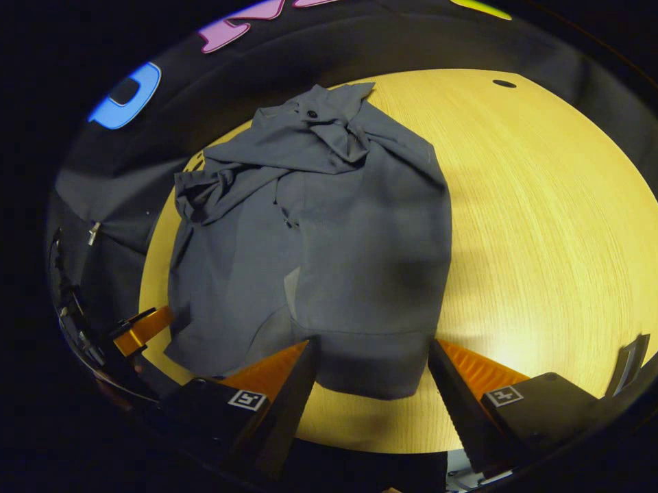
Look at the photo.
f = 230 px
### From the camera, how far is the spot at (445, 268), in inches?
6.1 in.

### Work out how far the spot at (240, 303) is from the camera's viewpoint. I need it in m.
0.230 m.

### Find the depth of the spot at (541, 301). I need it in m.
0.105 m.

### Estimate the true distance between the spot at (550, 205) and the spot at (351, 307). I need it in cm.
21.8 cm.

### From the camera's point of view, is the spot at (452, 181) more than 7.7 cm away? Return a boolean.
True

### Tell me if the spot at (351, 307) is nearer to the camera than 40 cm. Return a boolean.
True

